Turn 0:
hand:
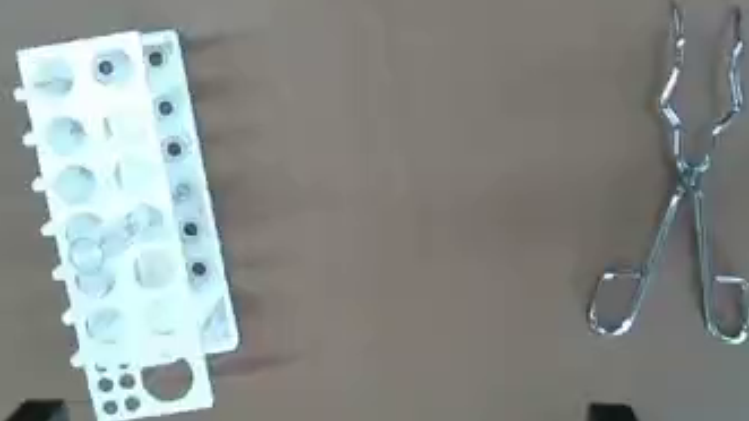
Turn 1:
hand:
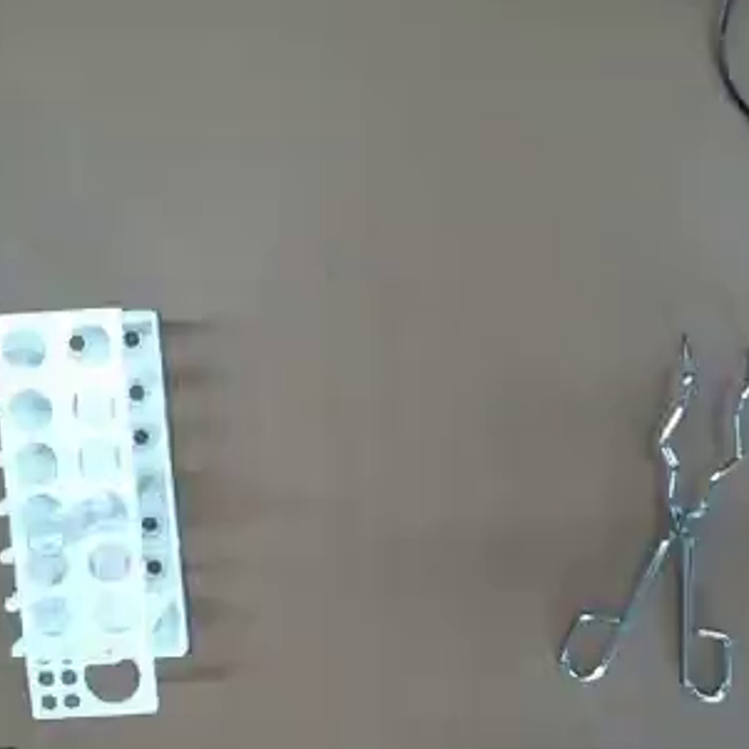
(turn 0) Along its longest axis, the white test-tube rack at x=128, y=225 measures 22 centimetres.
